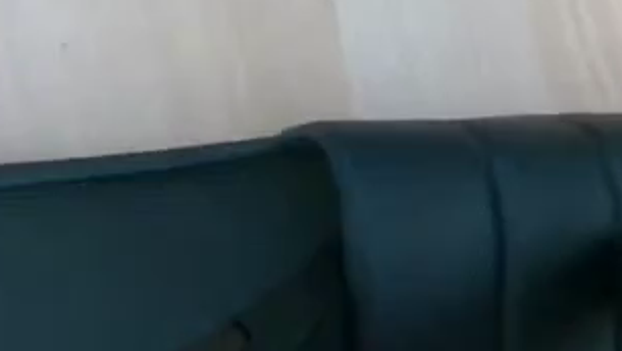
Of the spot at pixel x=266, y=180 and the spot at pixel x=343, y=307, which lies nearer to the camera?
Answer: The spot at pixel x=343, y=307 is the nearer one.
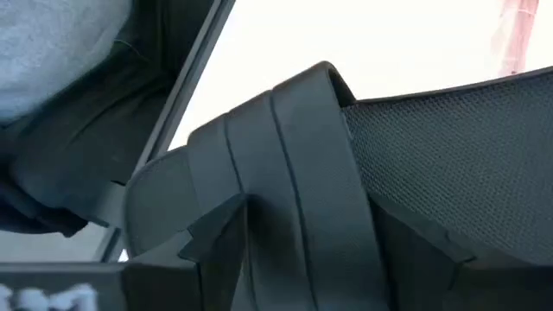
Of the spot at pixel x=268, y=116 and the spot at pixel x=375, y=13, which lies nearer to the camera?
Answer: The spot at pixel x=268, y=116 is the nearer one.
